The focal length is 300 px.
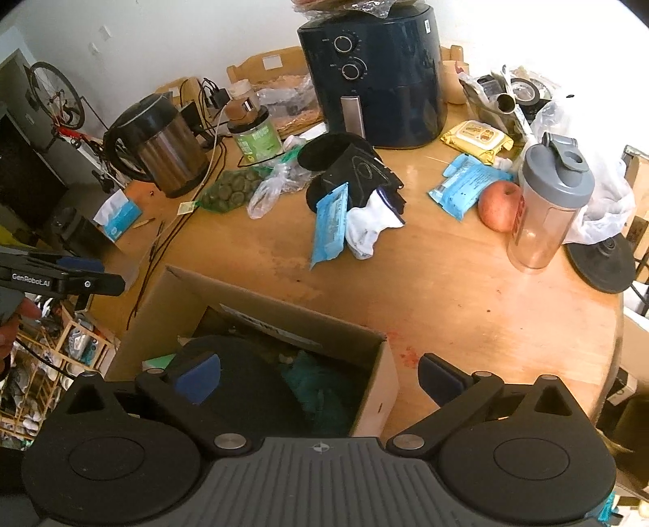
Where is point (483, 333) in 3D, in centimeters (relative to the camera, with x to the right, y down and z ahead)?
(21.1, 6.8, 35.1)

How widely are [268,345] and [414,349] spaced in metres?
0.183

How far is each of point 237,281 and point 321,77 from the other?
413mm

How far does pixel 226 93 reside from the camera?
87.8 centimetres

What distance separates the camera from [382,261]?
17.69 inches

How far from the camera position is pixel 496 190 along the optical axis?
384 millimetres

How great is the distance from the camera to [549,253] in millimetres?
320

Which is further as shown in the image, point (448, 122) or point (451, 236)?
point (448, 122)

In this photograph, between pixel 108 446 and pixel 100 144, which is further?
pixel 100 144

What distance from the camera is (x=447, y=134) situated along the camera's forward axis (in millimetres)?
537

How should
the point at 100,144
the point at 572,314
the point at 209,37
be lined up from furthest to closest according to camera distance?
the point at 100,144, the point at 209,37, the point at 572,314

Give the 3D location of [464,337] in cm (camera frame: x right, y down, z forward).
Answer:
(18.5, 7.2, 35.7)

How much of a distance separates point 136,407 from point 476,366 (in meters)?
0.367

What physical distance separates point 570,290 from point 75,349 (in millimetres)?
2146

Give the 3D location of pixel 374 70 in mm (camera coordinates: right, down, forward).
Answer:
(92, -363, 424)

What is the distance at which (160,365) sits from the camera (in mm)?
290

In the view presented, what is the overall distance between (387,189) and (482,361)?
28.1 cm

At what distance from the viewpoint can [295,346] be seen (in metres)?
0.332

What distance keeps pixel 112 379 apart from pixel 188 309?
0.133 meters

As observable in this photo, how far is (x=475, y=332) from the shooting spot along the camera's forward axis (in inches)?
14.01

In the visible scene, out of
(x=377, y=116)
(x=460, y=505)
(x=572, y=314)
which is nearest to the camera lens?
(x=460, y=505)

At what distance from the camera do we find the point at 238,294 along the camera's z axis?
28.1 centimetres
